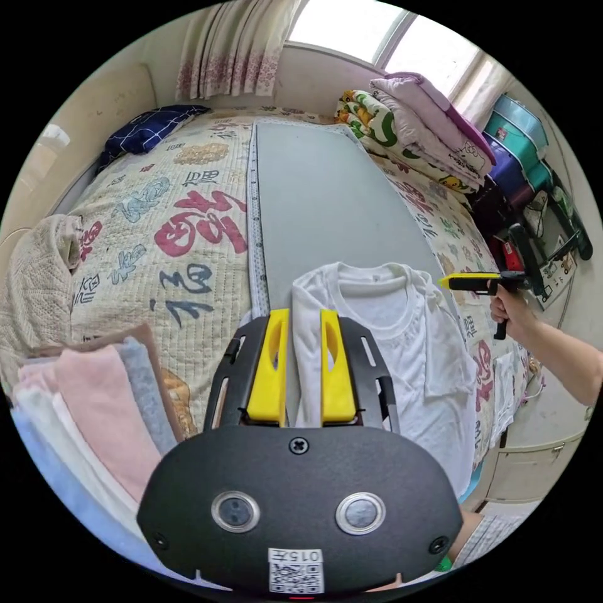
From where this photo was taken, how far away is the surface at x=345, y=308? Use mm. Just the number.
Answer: 272
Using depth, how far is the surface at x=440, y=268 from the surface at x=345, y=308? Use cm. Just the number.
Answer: 37.6
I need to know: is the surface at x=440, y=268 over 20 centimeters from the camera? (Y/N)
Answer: Y
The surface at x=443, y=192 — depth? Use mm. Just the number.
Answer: 716
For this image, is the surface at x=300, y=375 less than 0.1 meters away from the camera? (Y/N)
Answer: N
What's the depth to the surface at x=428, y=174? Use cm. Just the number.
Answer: 65.7
